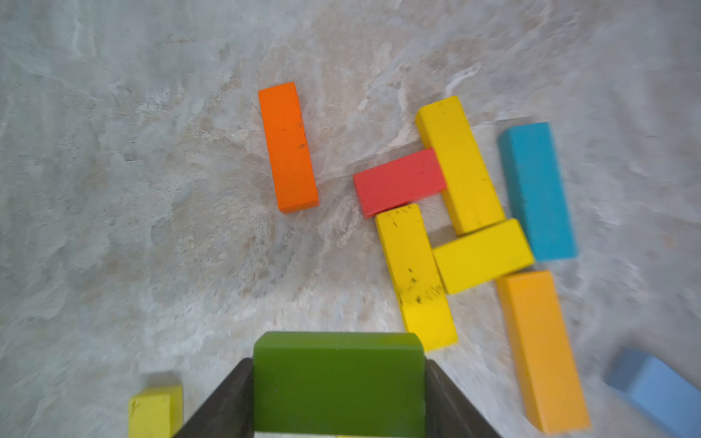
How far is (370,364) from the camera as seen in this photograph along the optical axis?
8.0 cm

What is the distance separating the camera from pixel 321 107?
0.608 feet

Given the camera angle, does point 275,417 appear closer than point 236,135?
Yes

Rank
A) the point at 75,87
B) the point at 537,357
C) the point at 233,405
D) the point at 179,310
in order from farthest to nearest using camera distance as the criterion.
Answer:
the point at 75,87, the point at 179,310, the point at 537,357, the point at 233,405

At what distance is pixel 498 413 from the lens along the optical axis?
157 millimetres

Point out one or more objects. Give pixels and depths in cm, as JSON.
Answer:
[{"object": "teal block", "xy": [537, 192], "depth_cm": 16.2}, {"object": "amber bar", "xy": [543, 349], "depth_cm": 15.0}, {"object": "green block", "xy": [338, 382], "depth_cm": 8.0}, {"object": "orange block", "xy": [289, 146], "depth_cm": 17.3}, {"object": "red block", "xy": [398, 181], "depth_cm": 16.4}]

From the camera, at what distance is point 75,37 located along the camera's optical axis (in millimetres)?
202

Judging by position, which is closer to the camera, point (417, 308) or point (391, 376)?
point (391, 376)

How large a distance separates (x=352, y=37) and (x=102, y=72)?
202mm

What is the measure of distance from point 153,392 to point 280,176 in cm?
16.2

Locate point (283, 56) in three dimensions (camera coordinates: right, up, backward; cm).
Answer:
(-4.5, 12.7, -19.1)

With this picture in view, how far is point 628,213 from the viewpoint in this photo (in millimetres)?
169

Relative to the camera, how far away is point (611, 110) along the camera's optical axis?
17.6 centimetres

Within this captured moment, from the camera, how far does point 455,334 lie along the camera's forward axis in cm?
15.2

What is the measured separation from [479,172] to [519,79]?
0.268 feet

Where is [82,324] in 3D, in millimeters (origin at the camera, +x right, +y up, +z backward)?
(-186, -64, -176)

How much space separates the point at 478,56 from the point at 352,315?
0.202 metres

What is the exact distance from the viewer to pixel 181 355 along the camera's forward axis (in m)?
0.170
